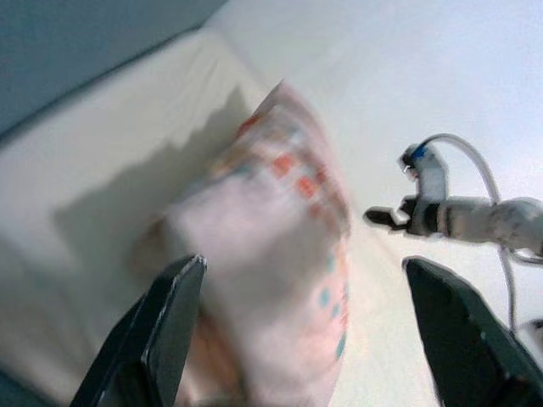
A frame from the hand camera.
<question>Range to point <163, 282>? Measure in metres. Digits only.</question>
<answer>0.087</answer>
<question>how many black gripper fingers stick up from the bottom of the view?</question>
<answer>Two</answer>
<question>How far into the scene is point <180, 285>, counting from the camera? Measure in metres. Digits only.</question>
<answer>0.090</answer>
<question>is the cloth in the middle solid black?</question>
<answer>No, it's whitish-pink with orange and blue marks on it.</answer>
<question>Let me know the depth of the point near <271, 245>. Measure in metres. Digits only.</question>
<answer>0.394</answer>
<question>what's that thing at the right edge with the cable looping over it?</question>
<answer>It's another robot arm with a dark gripper on its end.</answer>
